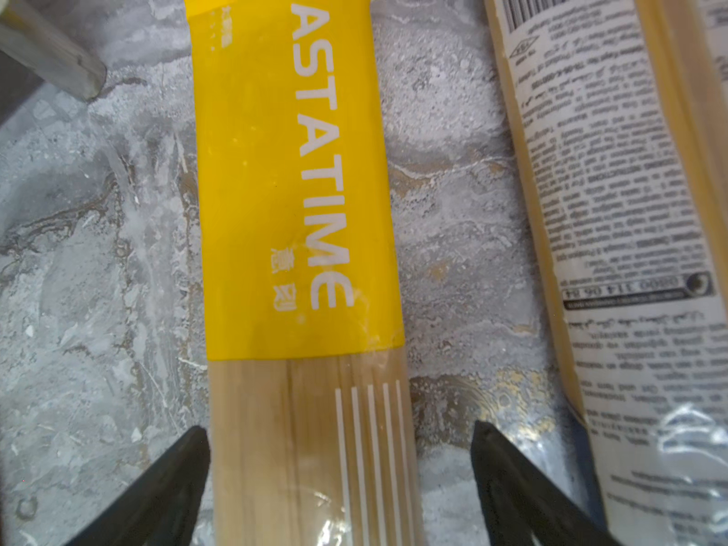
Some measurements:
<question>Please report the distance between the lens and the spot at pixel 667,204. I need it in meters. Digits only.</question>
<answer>0.099</answer>
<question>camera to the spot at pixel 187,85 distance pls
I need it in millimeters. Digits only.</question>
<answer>159</answer>
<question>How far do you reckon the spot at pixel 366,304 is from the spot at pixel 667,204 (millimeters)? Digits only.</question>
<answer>96</answer>
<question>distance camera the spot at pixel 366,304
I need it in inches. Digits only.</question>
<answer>4.4</answer>
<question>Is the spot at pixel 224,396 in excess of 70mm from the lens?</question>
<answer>yes</answer>
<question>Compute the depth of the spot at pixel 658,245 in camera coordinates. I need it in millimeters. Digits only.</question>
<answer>99</answer>
